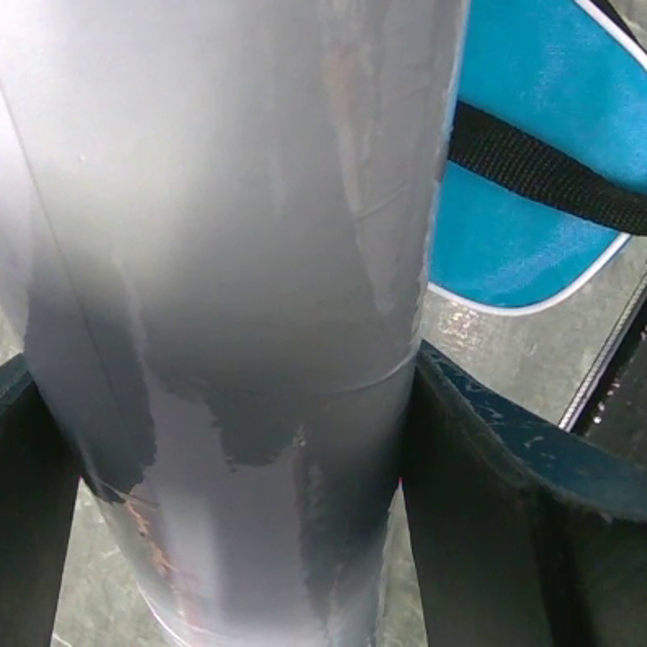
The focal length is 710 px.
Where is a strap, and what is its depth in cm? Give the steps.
Pixel: (495, 149)
Endpoints: (551, 206), (571, 158)
Span in pixels = sqrt((571 - 551)**2 + (206 - 158)**2) = 52 px
True span ~ 1.7 cm
Depth = focal length * true span / span in pixels = 710 * 1.7 / 52 = 23.2 cm
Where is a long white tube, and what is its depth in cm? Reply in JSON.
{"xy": [164, 33], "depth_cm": 5.8}
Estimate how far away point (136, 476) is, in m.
0.10
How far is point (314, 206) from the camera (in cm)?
7.2
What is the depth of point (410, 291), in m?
0.09
